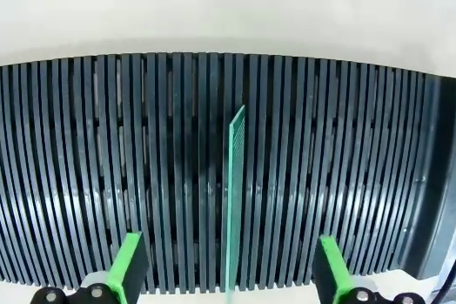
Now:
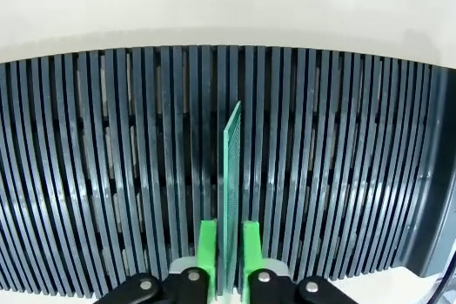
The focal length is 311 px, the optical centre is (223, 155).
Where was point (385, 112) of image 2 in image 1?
[381, 118]
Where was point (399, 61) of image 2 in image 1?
[394, 69]
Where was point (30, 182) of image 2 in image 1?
[44, 176]
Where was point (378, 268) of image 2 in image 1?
[375, 270]
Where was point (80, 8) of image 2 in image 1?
[98, 16]
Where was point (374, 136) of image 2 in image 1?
[370, 140]
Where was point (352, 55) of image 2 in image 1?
[349, 63]
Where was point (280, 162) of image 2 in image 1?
[281, 164]
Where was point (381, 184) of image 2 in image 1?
[377, 186]
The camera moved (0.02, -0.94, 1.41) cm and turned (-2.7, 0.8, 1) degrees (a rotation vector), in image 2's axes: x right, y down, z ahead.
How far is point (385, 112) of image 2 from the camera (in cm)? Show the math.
In image 1: (381, 118)
Lens distortion: too large to triangulate
Depth ≈ 19.3 cm
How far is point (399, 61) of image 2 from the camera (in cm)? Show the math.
In image 1: (394, 69)
Lens distortion: too large to triangulate
Depth ≈ 18.4 cm
